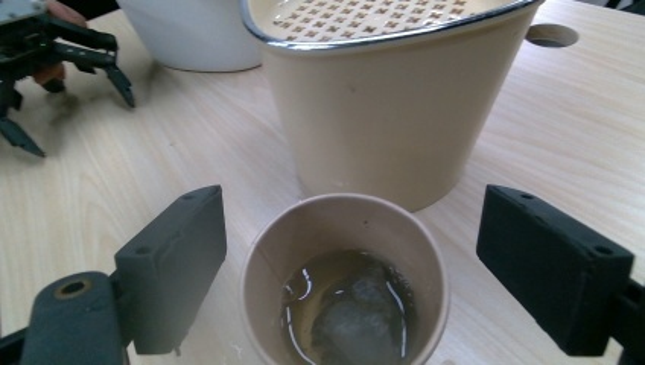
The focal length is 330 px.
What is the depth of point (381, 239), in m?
0.15
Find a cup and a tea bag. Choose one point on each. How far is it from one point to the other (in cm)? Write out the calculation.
Cup: at (335, 222), depth: about 14.9 cm
Tea bag: at (359, 323), depth: about 14.1 cm
Offset across the image: about 4.3 cm
Depth offset = 14.9 - 14.1 = 0.8 cm
Total distance = sqrt(offset across the image^2 + depth offset^2) = sqrt(4.3^2 + 0.8^2) = 4.4 cm
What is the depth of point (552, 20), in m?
0.36
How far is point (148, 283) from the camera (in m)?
0.06
